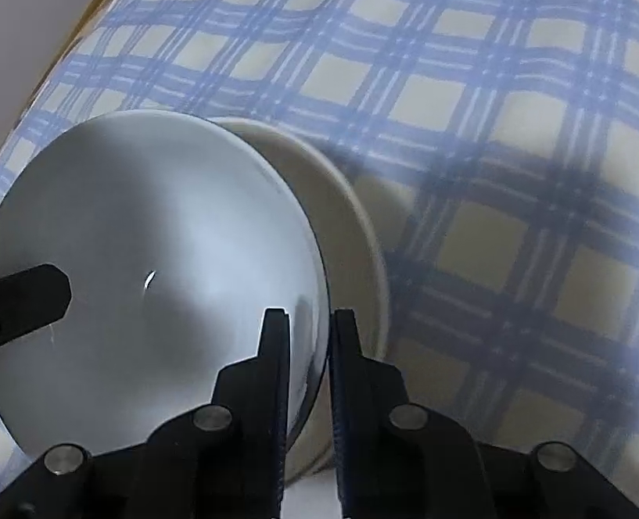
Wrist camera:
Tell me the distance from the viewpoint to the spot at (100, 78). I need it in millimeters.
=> 312 mm
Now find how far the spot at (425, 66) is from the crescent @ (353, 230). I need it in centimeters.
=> 11.0 cm
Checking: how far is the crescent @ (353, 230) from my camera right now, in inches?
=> 6.2 in
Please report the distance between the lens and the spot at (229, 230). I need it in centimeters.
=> 15.2 cm
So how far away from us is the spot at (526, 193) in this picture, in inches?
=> 7.0 in
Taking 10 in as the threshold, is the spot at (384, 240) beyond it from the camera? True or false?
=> False
